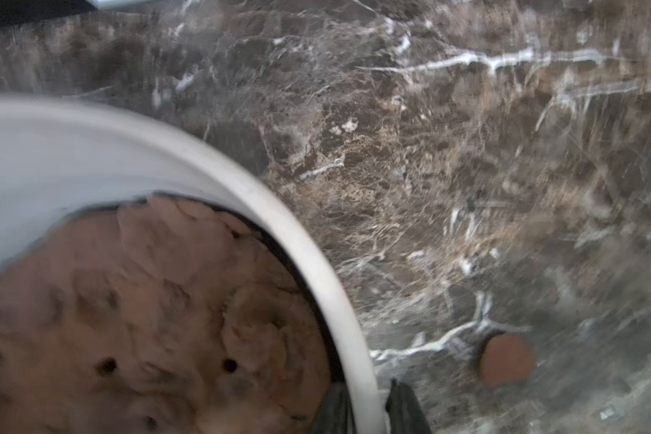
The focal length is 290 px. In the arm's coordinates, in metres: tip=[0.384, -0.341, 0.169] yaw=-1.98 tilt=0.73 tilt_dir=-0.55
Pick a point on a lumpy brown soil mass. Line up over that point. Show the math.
Lumpy brown soil mass: at (149, 373)
Spot straight below the gripper: (369, 395)
Error right in the picture ~ -0.086 m
Error up in the picture ~ 0.003 m
Picture right, in the arm's axes = (cos(yaw), sin(yaw)) = (cos(-1.98), sin(-1.98)) = (-0.398, -0.917)
Picture up, in the arm's axes = (-sin(yaw), cos(yaw)) = (0.917, -0.398)
Move = error right * picture right + error up * picture up = -0.086 * (-0.398, -0.917) + 0.003 * (0.917, -0.398) = (0.037, 0.078) m
Goal = tip + move = (0.384, -0.341) + (0.037, 0.078) = (0.421, -0.263) m
Length of the move = sqrt(0.037**2 + 0.078**2) = 0.086 m
Lined up already (within 0.02 m)? 0.086 >= 0.02, so no
